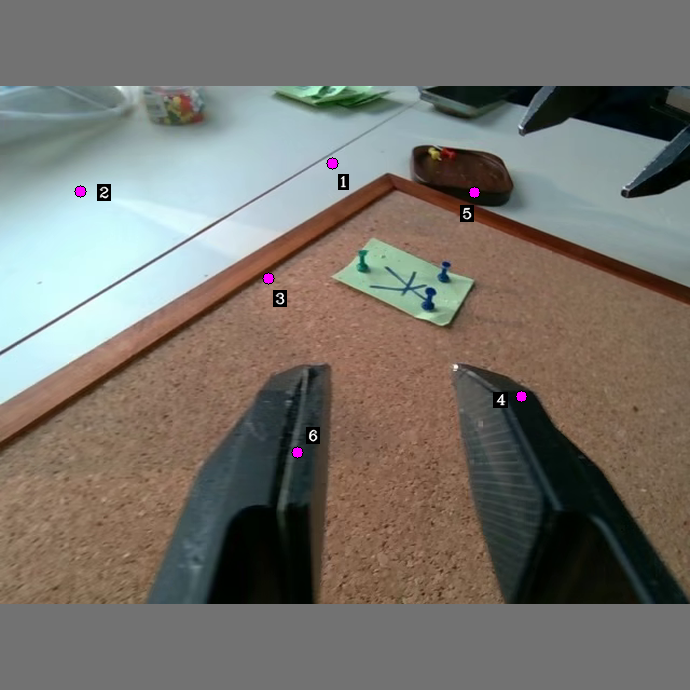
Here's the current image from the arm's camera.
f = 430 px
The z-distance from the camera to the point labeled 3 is 25.7 centimeters.
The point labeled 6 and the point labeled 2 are 36.5 centimeters apart.
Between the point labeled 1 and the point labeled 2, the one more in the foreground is the point labeled 2.
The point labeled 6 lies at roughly 6.6 centimeters from the camera.
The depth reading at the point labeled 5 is 35.4 centimeters.
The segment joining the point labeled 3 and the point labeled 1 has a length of 18.8 centimeters.
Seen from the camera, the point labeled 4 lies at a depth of 7.9 centimeters.
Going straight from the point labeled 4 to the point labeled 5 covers 31.7 centimeters.
